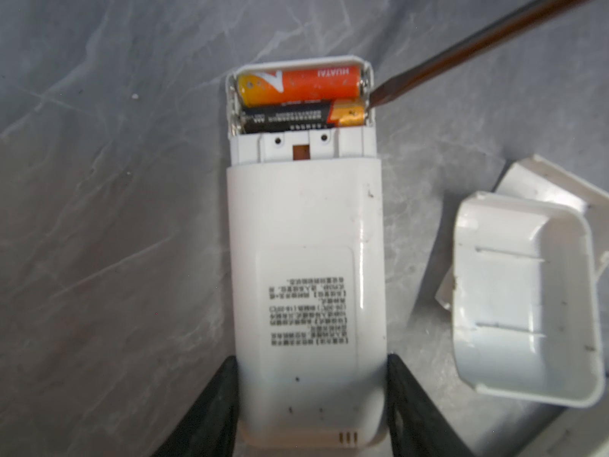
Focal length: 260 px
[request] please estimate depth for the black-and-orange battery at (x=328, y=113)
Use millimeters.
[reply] around 87 millimetres
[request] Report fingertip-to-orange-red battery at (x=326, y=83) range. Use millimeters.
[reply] around 96 millimetres
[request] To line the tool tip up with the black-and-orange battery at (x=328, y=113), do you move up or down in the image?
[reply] up
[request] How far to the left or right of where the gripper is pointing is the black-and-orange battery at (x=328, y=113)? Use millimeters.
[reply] right: 6 millimetres
